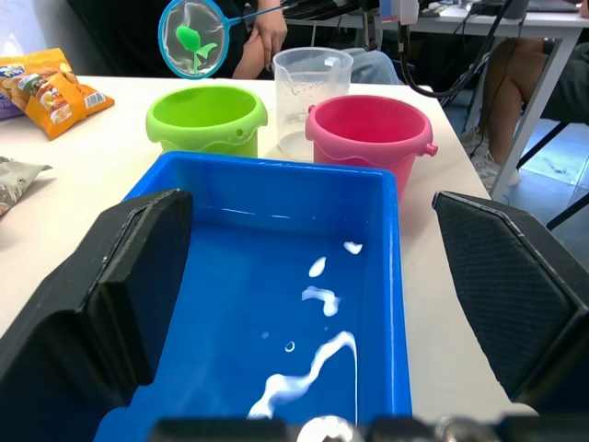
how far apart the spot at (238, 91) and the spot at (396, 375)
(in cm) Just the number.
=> 35.2
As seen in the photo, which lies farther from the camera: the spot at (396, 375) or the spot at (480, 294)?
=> spot at (396, 375)
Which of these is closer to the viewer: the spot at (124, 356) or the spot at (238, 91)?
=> spot at (124, 356)
